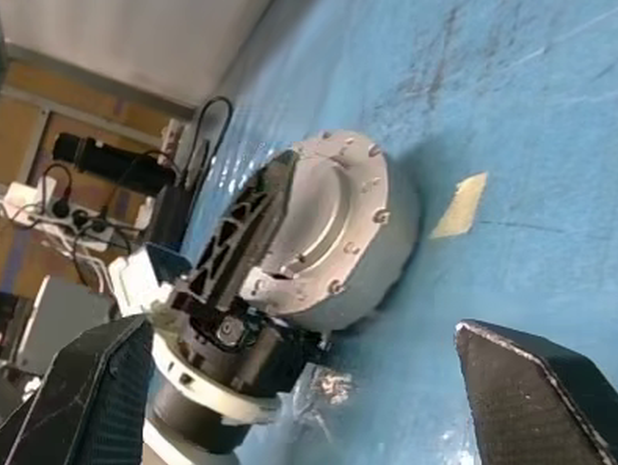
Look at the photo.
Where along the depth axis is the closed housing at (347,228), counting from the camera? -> The closed housing at (347,228) sits about 0.26 metres away.
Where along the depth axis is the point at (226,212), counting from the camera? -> The point at (226,212) sits about 0.26 metres away.
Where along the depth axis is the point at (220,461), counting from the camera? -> The point at (220,461) sits about 0.28 metres away.
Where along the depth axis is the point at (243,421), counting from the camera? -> The point at (243,421) sits about 0.27 metres away.
